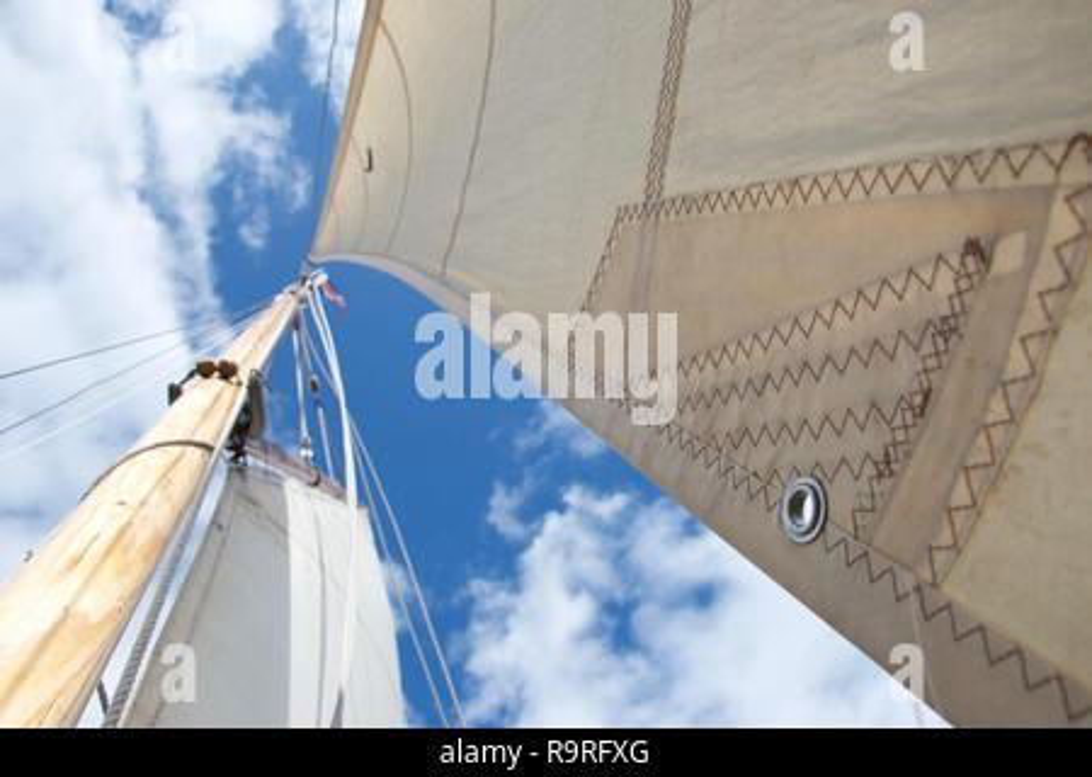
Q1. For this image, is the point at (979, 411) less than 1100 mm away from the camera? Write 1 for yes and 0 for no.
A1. 1

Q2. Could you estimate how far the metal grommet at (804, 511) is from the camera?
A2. 71.9 cm

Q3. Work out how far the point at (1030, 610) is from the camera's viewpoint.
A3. 59.0 cm

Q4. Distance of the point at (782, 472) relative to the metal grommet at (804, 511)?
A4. 3.6 cm

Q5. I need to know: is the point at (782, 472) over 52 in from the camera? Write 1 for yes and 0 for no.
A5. 0

